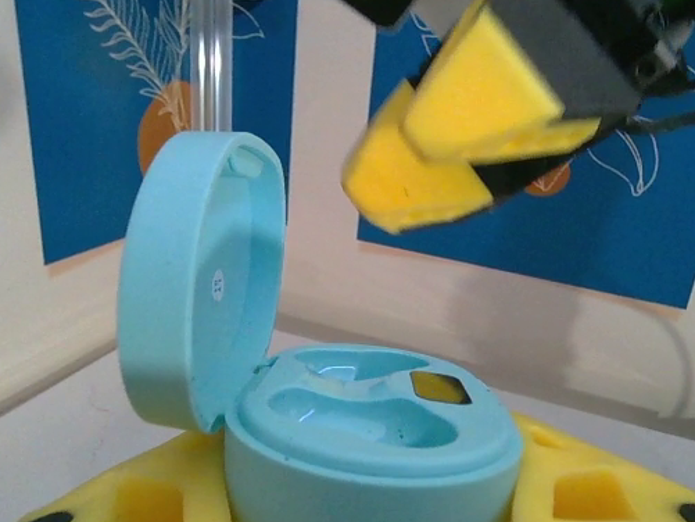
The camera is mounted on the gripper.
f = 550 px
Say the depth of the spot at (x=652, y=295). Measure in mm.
632mm.
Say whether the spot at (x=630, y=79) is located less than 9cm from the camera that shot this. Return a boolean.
False
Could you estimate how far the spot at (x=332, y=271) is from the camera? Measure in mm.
801mm.
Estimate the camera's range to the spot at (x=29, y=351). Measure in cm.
60.7cm.
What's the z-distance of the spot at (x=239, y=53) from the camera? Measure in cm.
75.5cm.
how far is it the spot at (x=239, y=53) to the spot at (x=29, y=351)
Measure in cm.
46.0cm.
